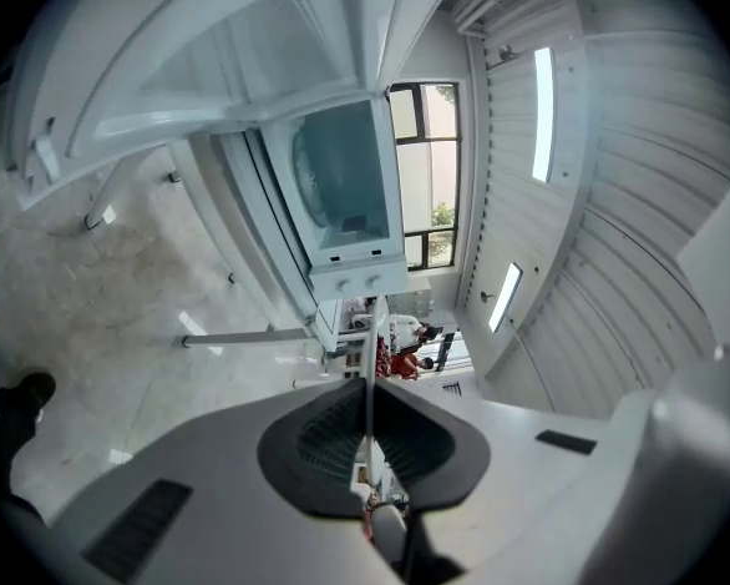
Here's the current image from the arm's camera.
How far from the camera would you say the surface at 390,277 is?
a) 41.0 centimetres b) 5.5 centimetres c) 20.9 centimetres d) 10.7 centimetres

a)

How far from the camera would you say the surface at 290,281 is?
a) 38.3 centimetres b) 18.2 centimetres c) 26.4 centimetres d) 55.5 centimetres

a)

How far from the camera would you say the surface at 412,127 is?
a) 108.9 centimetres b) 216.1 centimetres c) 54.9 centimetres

b)

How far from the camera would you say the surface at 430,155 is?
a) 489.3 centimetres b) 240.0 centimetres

b)

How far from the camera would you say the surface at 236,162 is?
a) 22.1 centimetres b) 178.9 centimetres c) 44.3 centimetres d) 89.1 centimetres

a)

